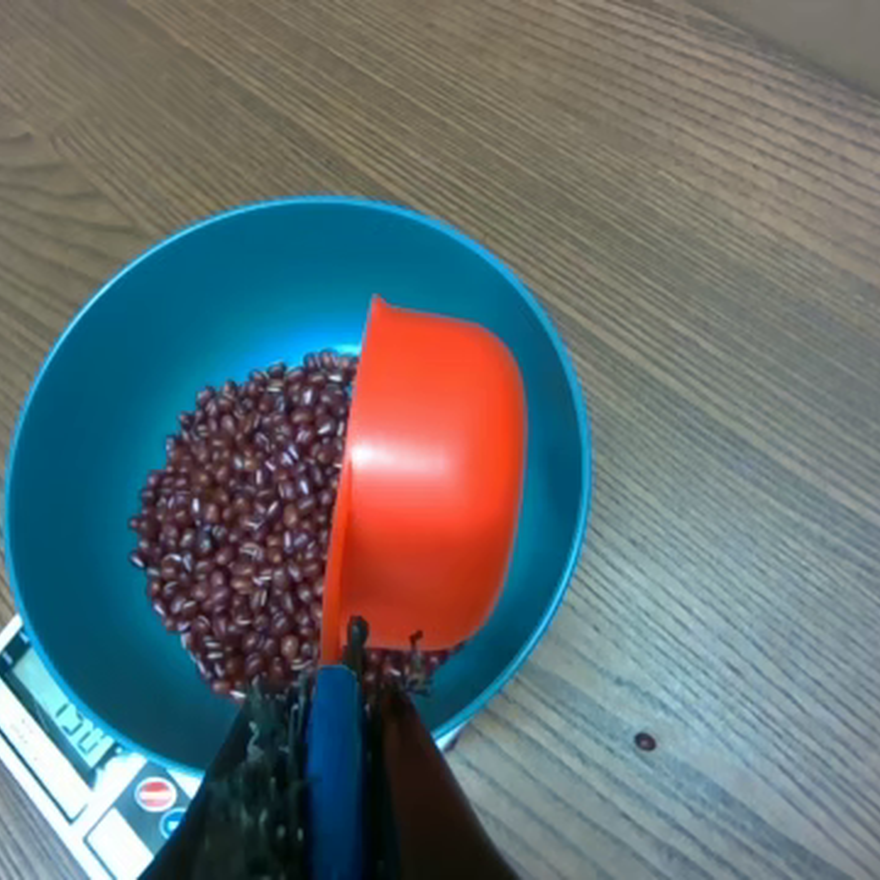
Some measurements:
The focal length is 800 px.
From end to end, how long is the orange scoop at (436, 436)? (Unit: metres) Tell me briefly.
Roughly 0.055 m at its longest.
